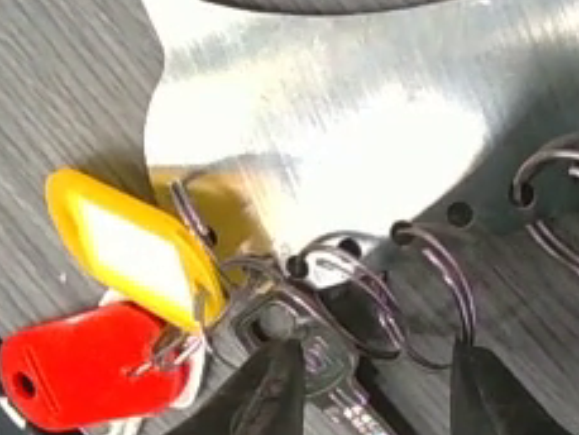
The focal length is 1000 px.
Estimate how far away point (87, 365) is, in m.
0.19
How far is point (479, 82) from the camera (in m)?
0.14
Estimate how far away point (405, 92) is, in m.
0.15
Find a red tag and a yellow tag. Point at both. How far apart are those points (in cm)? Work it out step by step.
Red tag: pixel (74, 373), depth: about 18.8 cm
Yellow tag: pixel (135, 246), depth: about 16.7 cm
Gap across the image: about 2.9 cm
Depth gap = 18.8 - 16.7 = 2.1 cm
Straight-line distance = sqrt(gap across the image^2 + depth gap^2) = sqrt(2.9^2 + 2.1^2) = 3.6 cm
